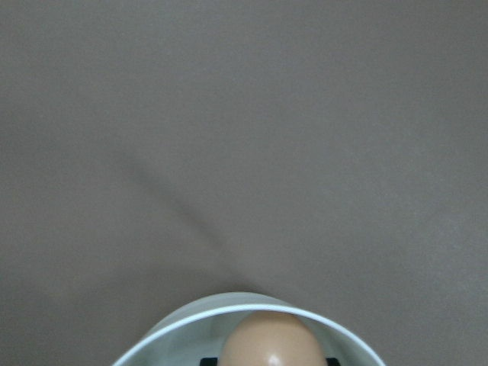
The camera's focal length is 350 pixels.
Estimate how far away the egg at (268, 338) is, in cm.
13.9
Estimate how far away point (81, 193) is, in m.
0.149
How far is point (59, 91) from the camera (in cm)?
14.6
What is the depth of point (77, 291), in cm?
15.0
